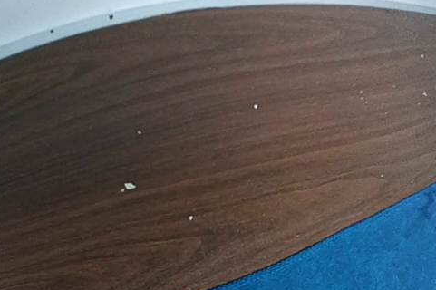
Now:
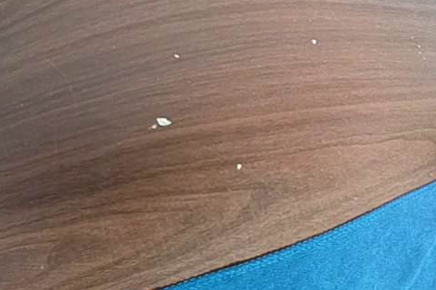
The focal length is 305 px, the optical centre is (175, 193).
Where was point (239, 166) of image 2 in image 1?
[191, 217]
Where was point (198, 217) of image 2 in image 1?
[159, 259]
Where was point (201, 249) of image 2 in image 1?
[163, 284]
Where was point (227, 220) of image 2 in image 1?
[183, 261]
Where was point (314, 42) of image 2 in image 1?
[255, 106]
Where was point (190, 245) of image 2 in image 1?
[154, 281]
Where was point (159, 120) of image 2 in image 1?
[126, 184]
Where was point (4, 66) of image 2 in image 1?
[7, 143]
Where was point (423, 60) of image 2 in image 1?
[366, 104]
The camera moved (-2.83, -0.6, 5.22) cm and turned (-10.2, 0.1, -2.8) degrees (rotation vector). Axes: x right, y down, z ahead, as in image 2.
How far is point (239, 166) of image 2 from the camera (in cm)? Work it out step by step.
In image 1: (191, 217)
Lens distortion: small
With the camera's turn undone = (191, 217) rotated by (10.2, -0.1, 2.8) degrees = (191, 163)
Shift in x = 191 - 239 = -48 px
Pixels from centre = 191 - 175 = 16 px
Depth = (focal length · move right - pixels from centre · move ahead) / shift = (305 · (-2.83) - 16 · 5.22) / (-48) = (-863.15 - 83.52) / (-48) = -946.67 / (-48) = 19.7 cm
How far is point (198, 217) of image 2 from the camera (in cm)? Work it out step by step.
In image 1: (159, 259)
Lens distortion: small
With the camera's turn undone = (159, 259) rotated by (10.2, -0.1, 2.8) degrees = (157, 203)
Shift in x = 157 - 198 = -41 px
Pixels from centre = 157 - 175 = -18 px
Depth = (focal length · move right - pixels from centre · move ahead) / shift = (305 · (-2.83) - (-18) · 5.22) / (-41) = (-863.15 - (-93.96)) / (-41) = -769.19 / (-41) = 18.8 cm
